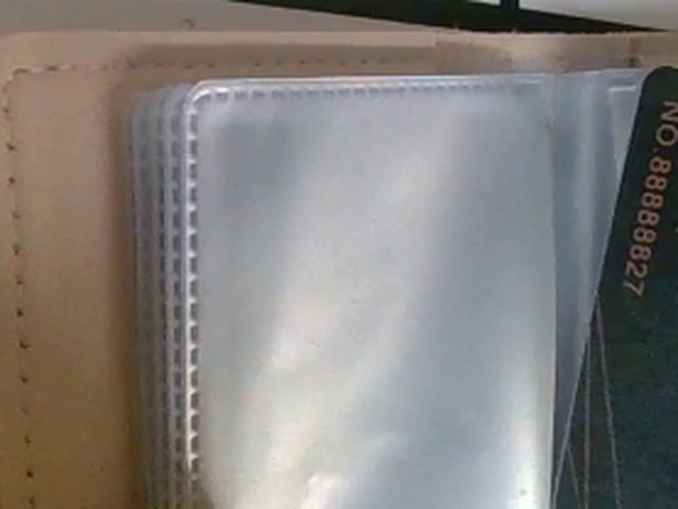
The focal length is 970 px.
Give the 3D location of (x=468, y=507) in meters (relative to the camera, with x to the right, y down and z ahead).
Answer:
(0.015, 0.031, 0.122)

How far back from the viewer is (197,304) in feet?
0.31

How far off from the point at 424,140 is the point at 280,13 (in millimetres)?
22

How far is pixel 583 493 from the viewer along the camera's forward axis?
5.13 inches

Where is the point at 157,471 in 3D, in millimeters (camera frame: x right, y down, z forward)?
(-18, 22, 95)

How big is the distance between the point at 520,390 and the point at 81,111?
0.07 m

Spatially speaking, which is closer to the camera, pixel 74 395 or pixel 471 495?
pixel 74 395

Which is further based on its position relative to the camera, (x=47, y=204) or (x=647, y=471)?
(x=647, y=471)

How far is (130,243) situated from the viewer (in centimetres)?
9.5

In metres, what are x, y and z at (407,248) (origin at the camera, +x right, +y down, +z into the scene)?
(0.007, -0.001, 0.112)

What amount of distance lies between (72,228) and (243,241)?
17mm

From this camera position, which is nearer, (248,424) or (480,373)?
(248,424)

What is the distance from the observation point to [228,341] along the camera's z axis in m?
0.10

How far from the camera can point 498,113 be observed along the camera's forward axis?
120 millimetres

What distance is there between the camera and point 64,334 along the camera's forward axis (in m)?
0.09

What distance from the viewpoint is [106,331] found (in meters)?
0.09

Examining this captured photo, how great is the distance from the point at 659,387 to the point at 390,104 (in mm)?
52

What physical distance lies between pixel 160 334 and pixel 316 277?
0.02 metres

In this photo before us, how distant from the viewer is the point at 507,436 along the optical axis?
0.412 feet

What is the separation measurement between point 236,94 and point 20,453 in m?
0.04

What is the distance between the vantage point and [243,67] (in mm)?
105
